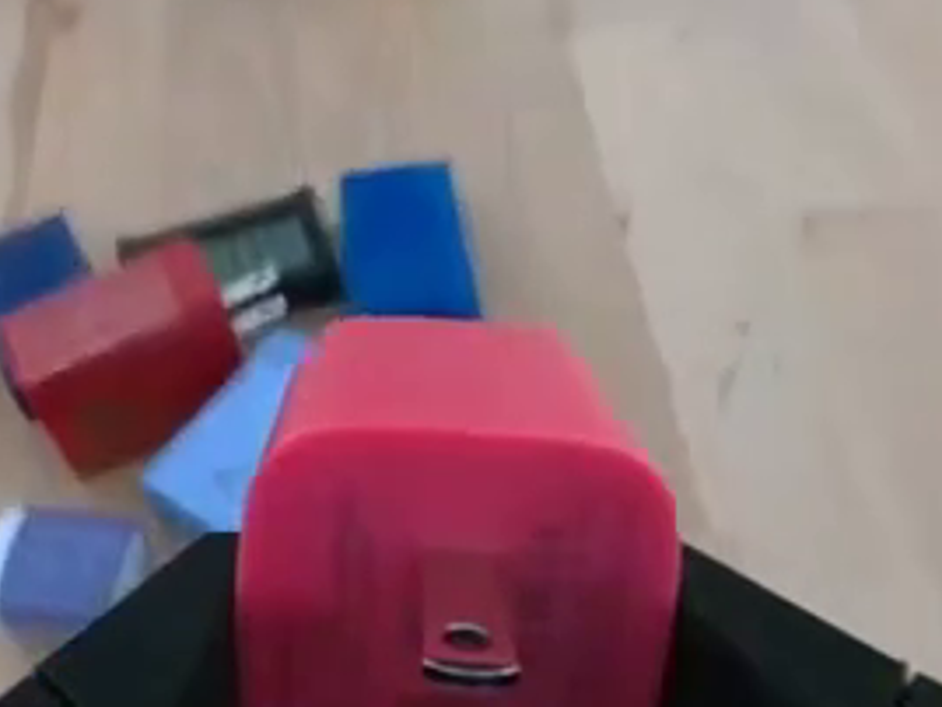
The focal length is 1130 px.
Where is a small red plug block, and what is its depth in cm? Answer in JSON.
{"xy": [456, 565], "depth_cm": 8.6}
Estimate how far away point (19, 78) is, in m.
0.423
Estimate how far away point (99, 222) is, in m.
0.370
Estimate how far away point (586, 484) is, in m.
0.084
